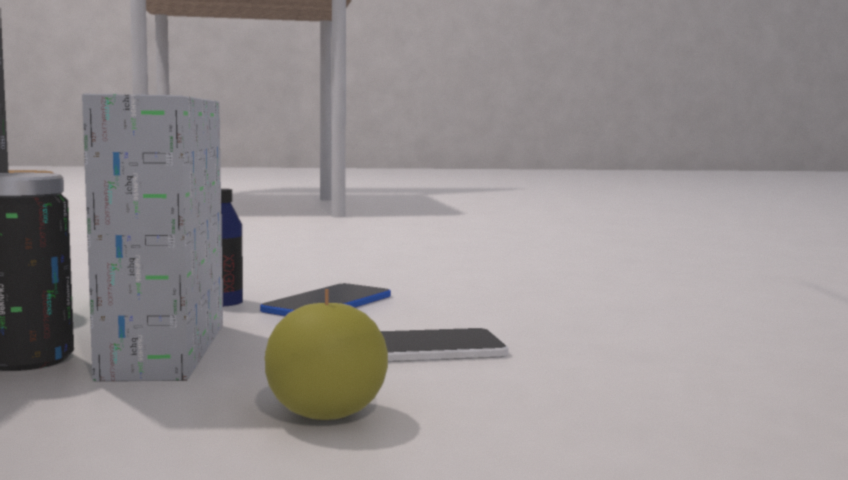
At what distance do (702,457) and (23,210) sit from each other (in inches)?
19.75

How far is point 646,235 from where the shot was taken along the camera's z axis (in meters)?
1.54

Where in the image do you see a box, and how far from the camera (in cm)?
[152, 233], 62.3 cm

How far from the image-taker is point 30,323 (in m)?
0.65

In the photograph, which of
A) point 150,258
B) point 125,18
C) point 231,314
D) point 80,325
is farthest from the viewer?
point 125,18

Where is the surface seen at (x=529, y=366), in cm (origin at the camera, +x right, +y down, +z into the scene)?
(8.5, 10.1, 69.3)

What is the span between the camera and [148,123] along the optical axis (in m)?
0.61

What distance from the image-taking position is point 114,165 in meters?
0.61

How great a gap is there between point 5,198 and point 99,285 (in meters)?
0.10

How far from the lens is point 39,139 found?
132.64 inches

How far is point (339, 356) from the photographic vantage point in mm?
529

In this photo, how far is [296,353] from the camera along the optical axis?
0.53 m

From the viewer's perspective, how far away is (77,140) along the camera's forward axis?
3395 mm

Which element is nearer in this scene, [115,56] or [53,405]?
[53,405]

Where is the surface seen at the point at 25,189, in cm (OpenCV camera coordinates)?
(-29.6, -3.7, 64.1)

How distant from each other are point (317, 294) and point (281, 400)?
0.38 meters

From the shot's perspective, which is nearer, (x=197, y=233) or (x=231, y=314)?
(x=197, y=233)

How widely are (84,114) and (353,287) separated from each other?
418 millimetres
